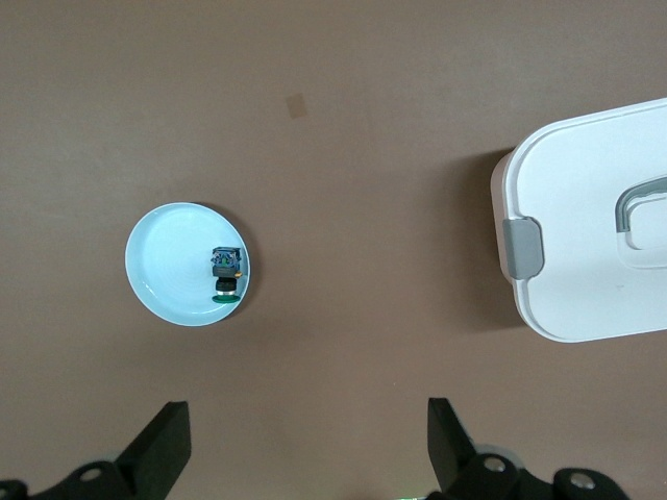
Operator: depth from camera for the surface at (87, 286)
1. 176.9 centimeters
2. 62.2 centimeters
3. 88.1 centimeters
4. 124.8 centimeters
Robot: 2
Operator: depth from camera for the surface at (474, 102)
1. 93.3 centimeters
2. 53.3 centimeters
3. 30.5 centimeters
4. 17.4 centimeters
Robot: 2
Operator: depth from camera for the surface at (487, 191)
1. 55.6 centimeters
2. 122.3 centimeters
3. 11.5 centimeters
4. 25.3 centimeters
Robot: 1
